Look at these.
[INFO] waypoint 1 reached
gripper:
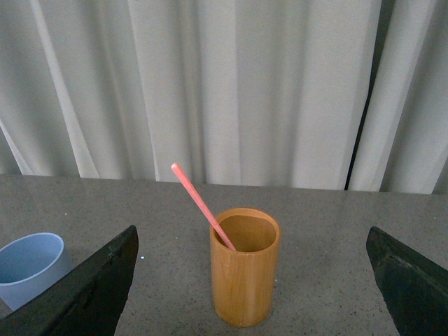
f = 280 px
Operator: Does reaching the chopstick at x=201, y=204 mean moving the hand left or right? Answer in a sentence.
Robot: The chopstick at x=201, y=204 lies to the gripper's left.
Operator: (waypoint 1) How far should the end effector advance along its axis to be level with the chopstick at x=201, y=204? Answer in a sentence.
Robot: Along where the gripper points, the separation between its tips and the chopstick at x=201, y=204 is 17.2 centimetres.
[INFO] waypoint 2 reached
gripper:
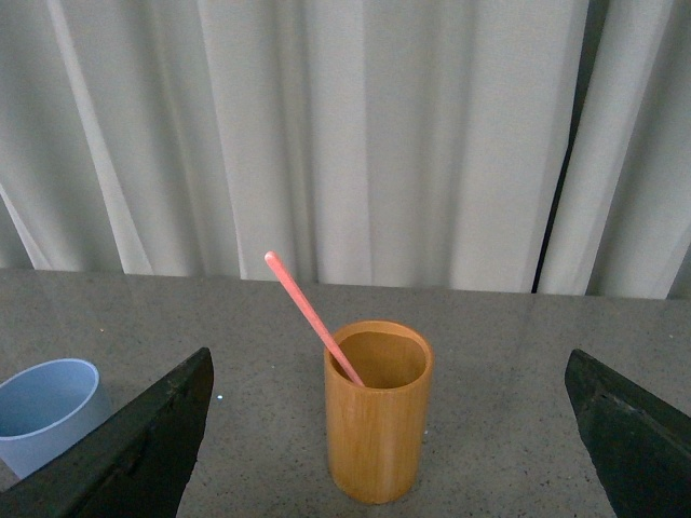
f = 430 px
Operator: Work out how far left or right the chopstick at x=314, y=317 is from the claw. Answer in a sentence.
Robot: The arm's lateral step to align the jaws with the chopstick at x=314, y=317 is 3.1 centimetres left.
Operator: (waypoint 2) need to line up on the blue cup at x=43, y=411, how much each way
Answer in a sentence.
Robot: For the TCP to aim directly at the blue cup at x=43, y=411, the required in-plane correction is 26.7 centimetres left and 22.1 centimetres down.
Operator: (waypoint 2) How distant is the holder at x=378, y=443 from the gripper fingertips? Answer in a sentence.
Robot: The distance from the fingertips to the holder at x=378, y=443 is 24.1 centimetres.
